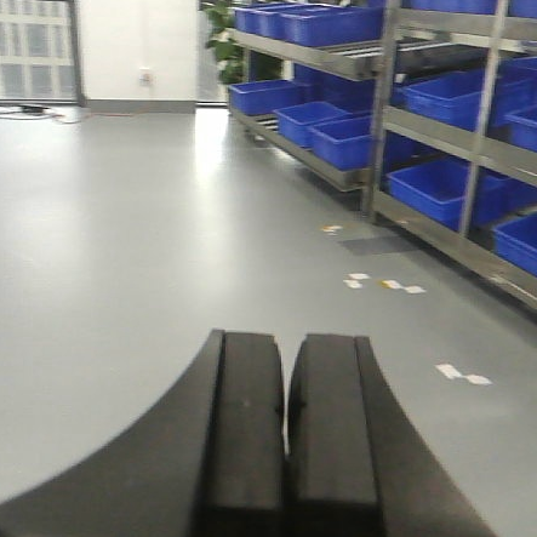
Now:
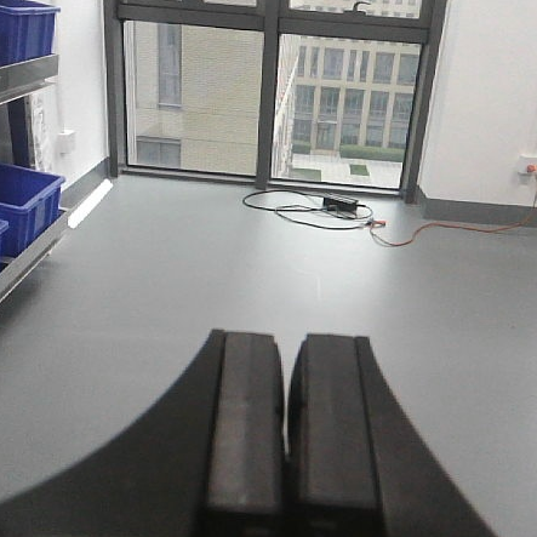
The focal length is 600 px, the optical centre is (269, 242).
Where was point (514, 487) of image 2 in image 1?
[508, 479]
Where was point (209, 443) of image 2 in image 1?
on the gripper
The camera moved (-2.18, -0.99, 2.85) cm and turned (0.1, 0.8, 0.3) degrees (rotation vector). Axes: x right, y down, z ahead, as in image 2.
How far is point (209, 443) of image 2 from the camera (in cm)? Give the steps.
Match in image 1: it moves with the camera, so can't triangulate
Depth ≈ 9.0 cm
